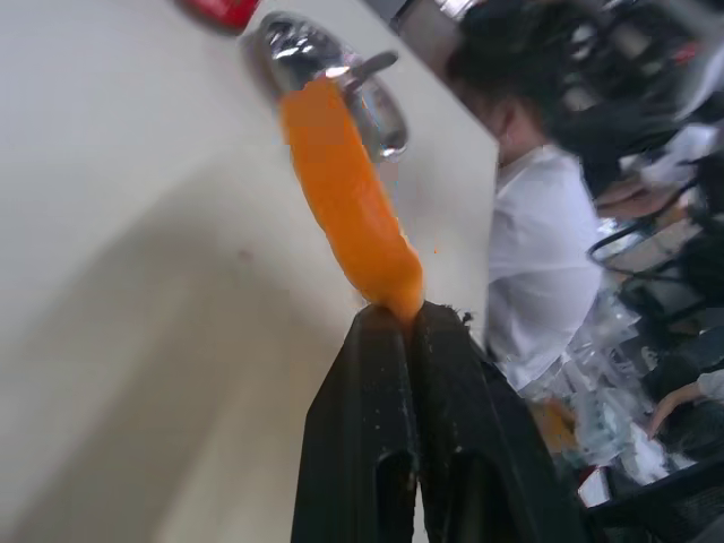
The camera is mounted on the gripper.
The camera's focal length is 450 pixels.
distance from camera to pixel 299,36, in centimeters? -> 33 cm.
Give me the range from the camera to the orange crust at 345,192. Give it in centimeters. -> Somewhere near 8 cm.
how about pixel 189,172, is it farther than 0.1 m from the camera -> Yes.
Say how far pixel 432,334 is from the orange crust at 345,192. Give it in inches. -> 1 in or so.
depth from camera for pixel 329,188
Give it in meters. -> Close to 0.08 m.
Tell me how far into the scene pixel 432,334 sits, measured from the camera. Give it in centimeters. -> That's 7 cm.
